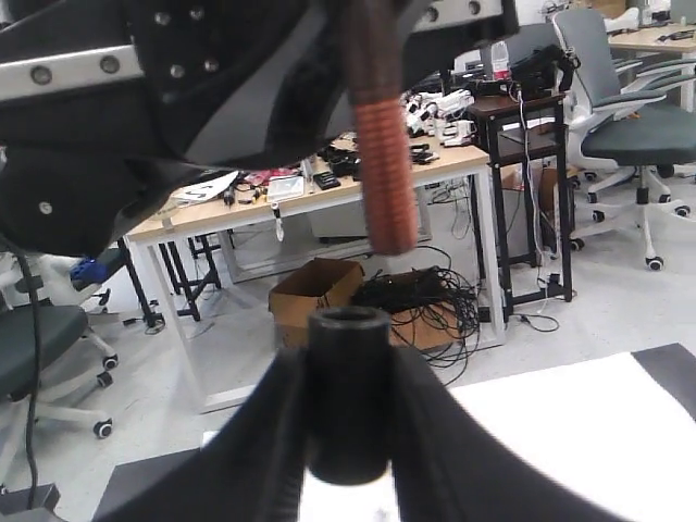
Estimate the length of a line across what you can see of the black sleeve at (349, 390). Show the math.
True span ≈ 3.5 cm
Edges: (349, 306), (349, 485)
Span in the image = 485 − 306 = 179 px
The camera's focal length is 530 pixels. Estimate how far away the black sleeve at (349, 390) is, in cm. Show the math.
Distance = focal length × true span / span in the image = 530 × 3.5 / 179 = 10.4 cm
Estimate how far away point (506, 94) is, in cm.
198.5
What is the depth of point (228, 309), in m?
2.71
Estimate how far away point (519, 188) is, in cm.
239.3
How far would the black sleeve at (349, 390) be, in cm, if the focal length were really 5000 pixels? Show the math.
Distance = focal length × true span / span in the image = 5000 × 3.5 / 179 = 97.8 cm
